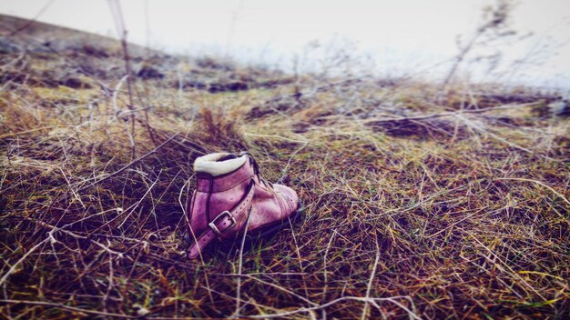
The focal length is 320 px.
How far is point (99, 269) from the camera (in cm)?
37.0
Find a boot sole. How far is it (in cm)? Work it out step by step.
Position in the image: (261, 233)
Edges: (220, 250), (303, 213)
Size in the image = √((303 - 220)² + (250 - 213)²) = 91 px
Physical size ≈ 12.4 cm
Depth = focal length · physical size / size in the image = 320 · 12.4 / 91 = 43.6 cm
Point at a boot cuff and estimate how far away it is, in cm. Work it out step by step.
Position in the image: (218, 165)
Edges: (194, 165), (245, 162)
Size in the image = √((245 - 194)² + (165 - 162)²) = 51 px
Physical size ≈ 6.2 cm
Depth = focal length · physical size / size in the image = 320 · 6.2 / 51 = 38.9 cm
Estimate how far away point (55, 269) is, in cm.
35.9
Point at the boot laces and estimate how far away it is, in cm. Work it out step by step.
Position in the image: (257, 170)
Edges: (244, 151), (271, 188)
Size in the image = √((271 - 244)² + (188 - 151)²) = 46 px
Physical size ≈ 6.5 cm
Depth = focal length · physical size / size in the image = 320 · 6.5 / 46 = 45.2 cm
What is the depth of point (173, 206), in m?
0.479
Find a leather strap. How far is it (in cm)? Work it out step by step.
Position in the image: (222, 224)
Edges: (188, 256), (254, 192)
Size in the image = √((254 - 188)² + (256 - 192)²) = 92 px
Physical size ≈ 11.4 cm
Depth = focal length · physical size / size in the image = 320 · 11.4 / 92 = 39.7 cm
